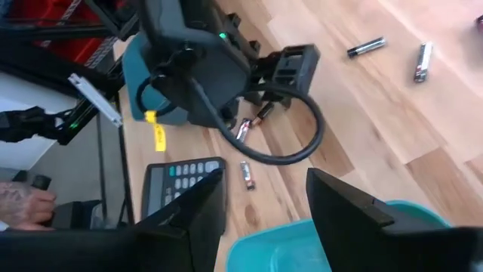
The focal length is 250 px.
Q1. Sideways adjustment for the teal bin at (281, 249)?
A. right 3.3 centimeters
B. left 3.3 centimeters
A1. A

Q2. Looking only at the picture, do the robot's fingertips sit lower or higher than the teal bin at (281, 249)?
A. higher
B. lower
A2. A

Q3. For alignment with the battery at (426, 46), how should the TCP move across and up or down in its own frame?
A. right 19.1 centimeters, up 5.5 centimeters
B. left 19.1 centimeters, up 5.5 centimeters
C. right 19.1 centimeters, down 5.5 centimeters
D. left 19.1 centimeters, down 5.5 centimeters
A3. A

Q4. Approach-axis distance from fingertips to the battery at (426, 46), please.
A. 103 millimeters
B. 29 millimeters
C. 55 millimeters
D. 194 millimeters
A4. D

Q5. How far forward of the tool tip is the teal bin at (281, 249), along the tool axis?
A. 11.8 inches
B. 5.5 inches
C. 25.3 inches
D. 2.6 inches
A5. B

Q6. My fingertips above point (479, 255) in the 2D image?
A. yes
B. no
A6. A

